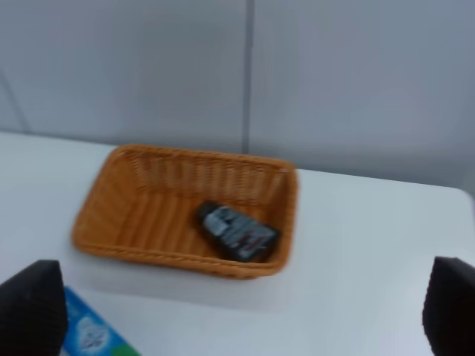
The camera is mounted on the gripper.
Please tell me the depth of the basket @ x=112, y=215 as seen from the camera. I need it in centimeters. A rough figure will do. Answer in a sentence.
The estimated depth of the basket @ x=112, y=215 from the camera is 67 centimeters.
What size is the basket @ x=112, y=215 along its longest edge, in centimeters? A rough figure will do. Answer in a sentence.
From one end to the other, the basket @ x=112, y=215 is roughly 29 centimeters.
